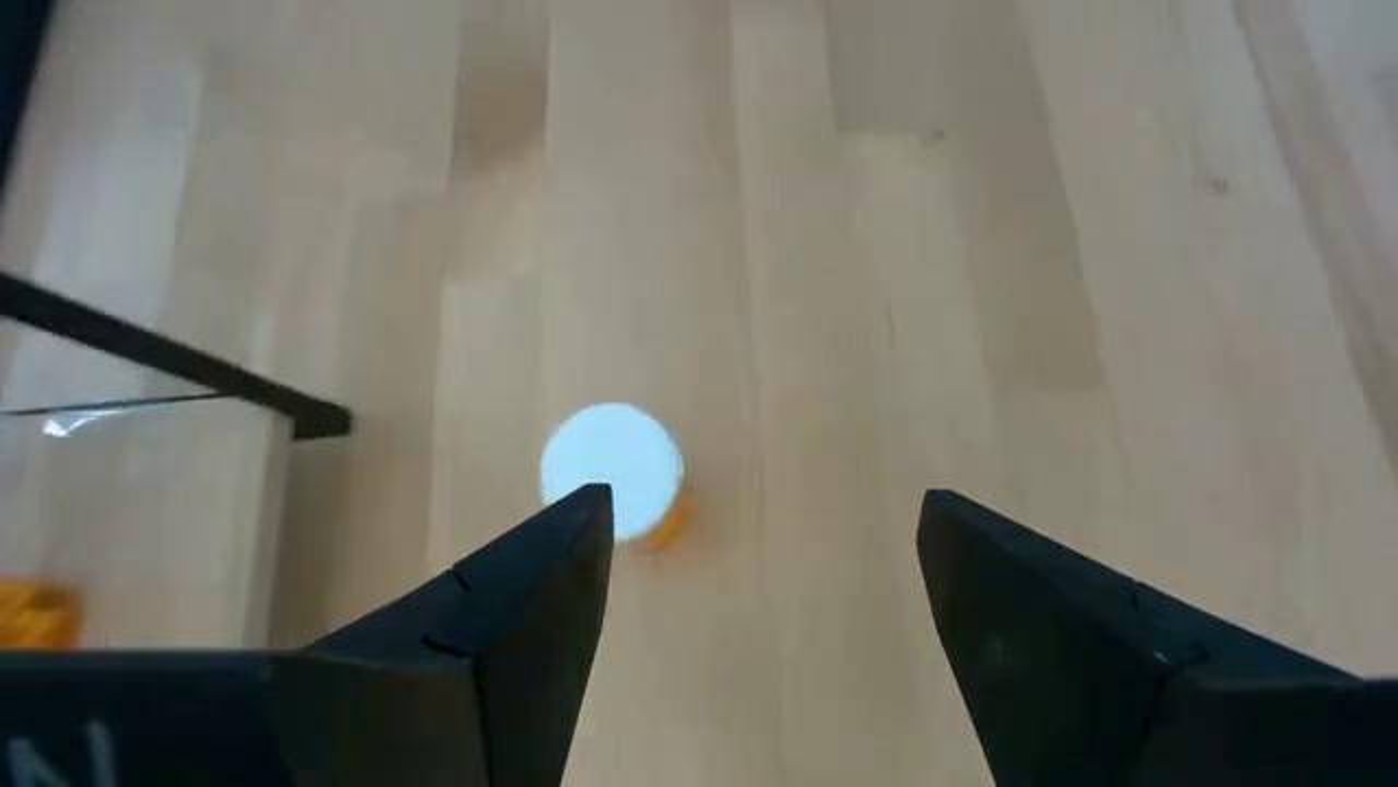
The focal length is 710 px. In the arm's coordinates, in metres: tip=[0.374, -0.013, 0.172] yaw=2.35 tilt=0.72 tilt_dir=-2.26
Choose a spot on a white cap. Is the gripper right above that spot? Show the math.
White cap: pixel (608, 447)
Where the gripper would land: (776, 610)
Offset right in the picture ≈ -0.051 m
Offset up in the picture ≈ 0.045 m
Picture right, in the arm's axes = (cos(yaw), sin(yaw)) = (cos(2.35), sin(2.35)) = (-0.703, 0.711)
Picture up, in the arm's axes = (-sin(yaw), cos(yaw)) = (-0.711, -0.703)
Move = offset right × picture right + offset up × picture up = -0.051 × (-0.703, 0.711) + 0.045 × (-0.711, -0.703) = (0.004, -0.068) m
Target = tip + move = (0.374, -0.013) + (0.004, -0.068) = (0.378, -0.081) m
Length of the move = √(0.004² + (-0.068)²) = 0.068 m
Lined up (within 0.02 m)? 0.068 ≥ 0.02, so no
